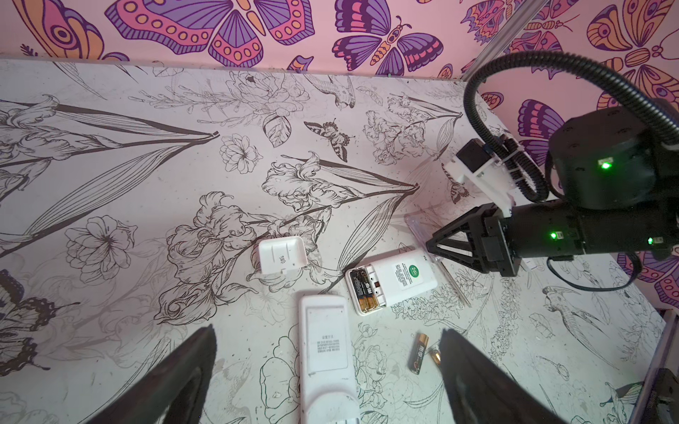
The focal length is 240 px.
Question: What is the direct line distance between point 549,348 and point 293,135 in mm? Leave out the unit.
Answer: 505

Question: what is the distance from camera to point 346,123 minus the distance to point 293,135
Measure in mm. Leave out the unit.
Answer: 61

Question: i need the depth for point 533,152
Measure in mm. Leave out the unit.
Answer: 696

Question: How big is the depth gap between point 493,127 and point 73,166 in mm? Leave out the unit.
Answer: 410

Question: Depth of point 498,36 from the viewer in mm? Leave out the unit.
Answer: 686

Question: What's the depth to point 549,348 in mm? Leave out the unit.
Answer: 366

Question: If I drew a straight line from point 498,36 to point 346,123, how long would it be in mm? Leave out the unit.
Answer: 605

Question: Now find how far point 73,166 is from point 533,152. Measure in mm. Leave out the unit.
Answer: 989

